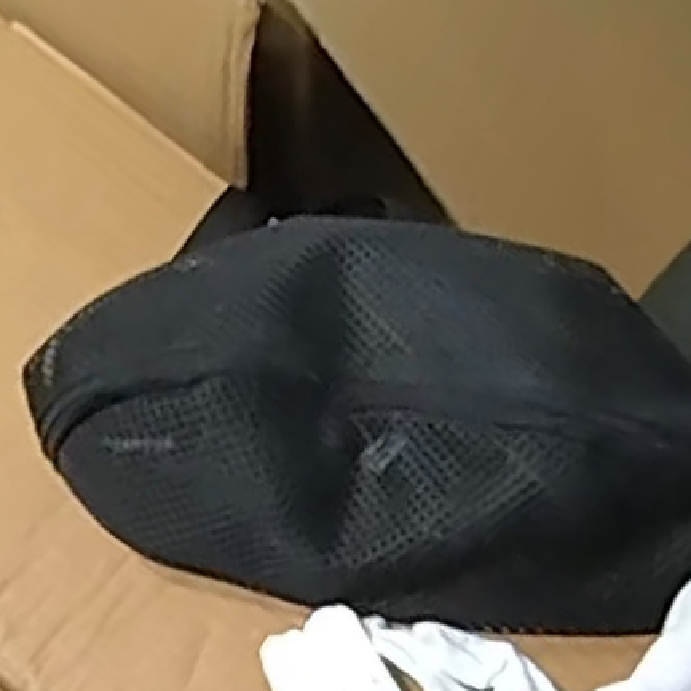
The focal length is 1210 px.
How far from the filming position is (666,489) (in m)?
0.403

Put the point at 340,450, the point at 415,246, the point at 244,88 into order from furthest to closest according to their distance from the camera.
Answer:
the point at 244,88 > the point at 415,246 > the point at 340,450

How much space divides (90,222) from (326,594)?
0.698 ft

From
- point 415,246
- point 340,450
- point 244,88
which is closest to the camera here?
point 340,450

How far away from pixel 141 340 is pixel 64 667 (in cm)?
12.0

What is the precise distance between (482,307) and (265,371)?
83mm

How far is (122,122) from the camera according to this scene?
22.73 inches

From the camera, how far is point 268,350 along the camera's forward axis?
16.55 inches

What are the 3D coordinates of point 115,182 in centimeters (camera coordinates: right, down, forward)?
(-10.1, -7.1, 55.6)

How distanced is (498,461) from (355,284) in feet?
0.282

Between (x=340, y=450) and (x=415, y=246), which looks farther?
(x=415, y=246)

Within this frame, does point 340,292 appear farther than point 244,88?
No

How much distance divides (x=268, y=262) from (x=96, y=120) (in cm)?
16.2

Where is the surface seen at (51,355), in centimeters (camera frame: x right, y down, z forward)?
(-10.9, 0.5, 46.0)

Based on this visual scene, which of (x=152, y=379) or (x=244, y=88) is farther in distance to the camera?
(x=244, y=88)

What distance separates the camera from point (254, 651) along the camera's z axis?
426mm

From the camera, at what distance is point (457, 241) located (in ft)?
1.537

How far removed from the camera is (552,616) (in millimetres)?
430

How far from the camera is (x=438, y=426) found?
41.1cm

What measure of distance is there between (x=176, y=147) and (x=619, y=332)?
226mm

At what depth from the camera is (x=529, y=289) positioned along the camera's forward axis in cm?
45.8

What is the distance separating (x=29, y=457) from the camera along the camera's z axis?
474mm

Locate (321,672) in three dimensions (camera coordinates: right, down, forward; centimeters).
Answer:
(-0.8, 11.3, 41.1)
